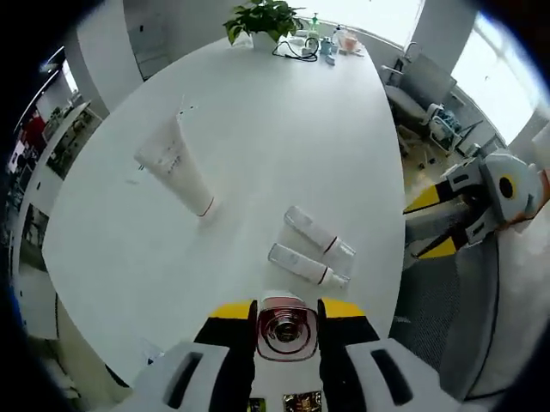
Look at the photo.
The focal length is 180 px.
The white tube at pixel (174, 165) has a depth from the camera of 15.8 centimetres.
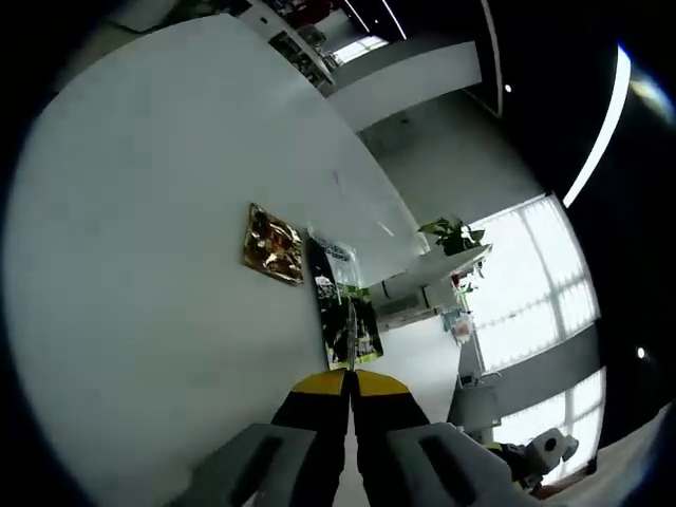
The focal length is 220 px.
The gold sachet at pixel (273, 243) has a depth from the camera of 18.9 centimetres.
